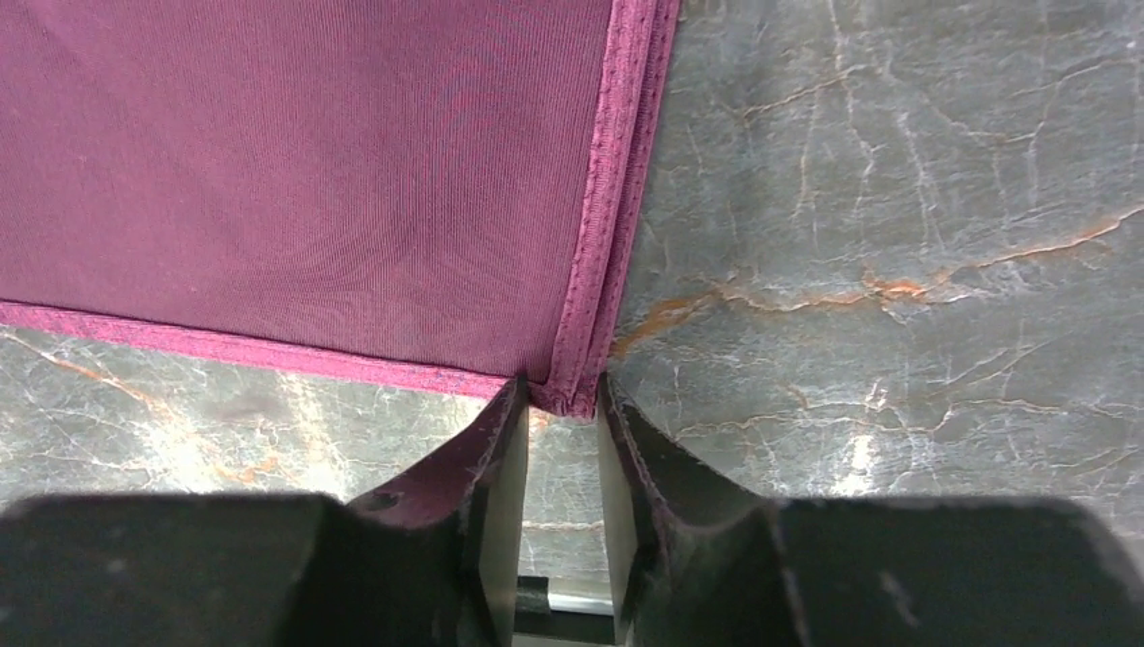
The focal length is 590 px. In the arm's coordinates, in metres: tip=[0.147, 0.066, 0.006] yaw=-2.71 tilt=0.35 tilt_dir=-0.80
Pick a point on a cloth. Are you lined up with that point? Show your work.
Cloth: at (323, 182)
Going straight down, the gripper lands at: (562, 391)
Offset right in the image ≈ -0.054 m
Offset up in the image ≈ 0.053 m
Image right, in the arm's axes = (cos(yaw), sin(yaw)) = (cos(-2.71), sin(-2.71)) = (-0.908, -0.418)
Image up, in the arm's axes = (-sin(yaw), cos(yaw)) = (0.418, -0.908)
Move = offset right × image right + offset up × image up = -0.054 × (-0.908, -0.418) + 0.053 × (0.418, -0.908) = (0.071, -0.026) m
Goal = tip + move = (0.147, 0.066) + (0.071, -0.026) = (0.218, 0.040) m
Length of the move = √(0.071² + (-0.026)²) = 0.076 m
Lined up (within 0.02 m)? 0.076 ≥ 0.02, so no
